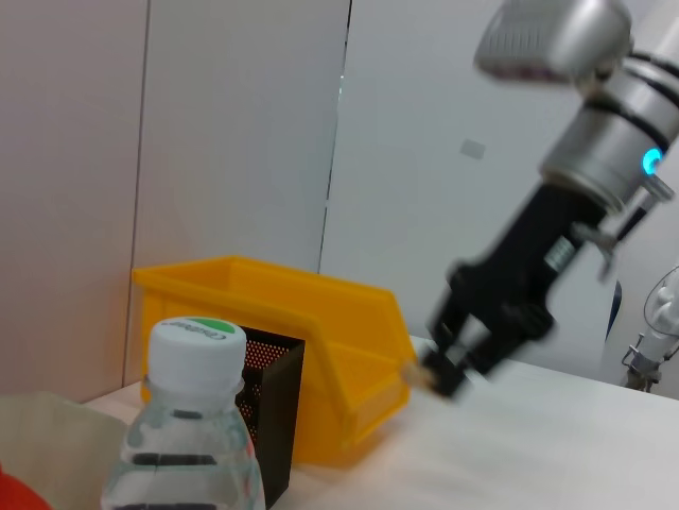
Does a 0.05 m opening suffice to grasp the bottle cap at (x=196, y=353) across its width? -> yes
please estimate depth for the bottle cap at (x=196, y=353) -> Around 0.203 m.
